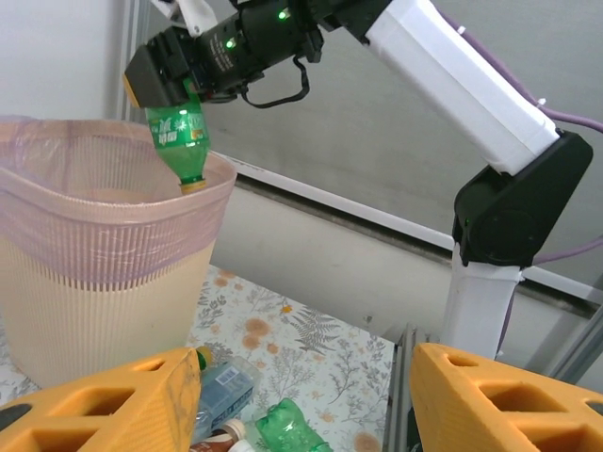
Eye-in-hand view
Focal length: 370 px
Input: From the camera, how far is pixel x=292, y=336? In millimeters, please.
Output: That's 681 millimeters.
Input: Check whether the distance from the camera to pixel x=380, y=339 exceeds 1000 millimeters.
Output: No.
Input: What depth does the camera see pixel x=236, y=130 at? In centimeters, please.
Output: Roughly 82.0 centimeters from the viewpoint.
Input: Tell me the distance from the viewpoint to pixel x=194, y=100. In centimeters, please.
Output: 38.9 centimeters from the camera.
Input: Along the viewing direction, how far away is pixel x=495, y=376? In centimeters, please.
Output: 7.2 centimeters from the camera.
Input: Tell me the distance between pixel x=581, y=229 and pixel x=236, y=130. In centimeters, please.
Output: It comes to 70.6 centimeters.
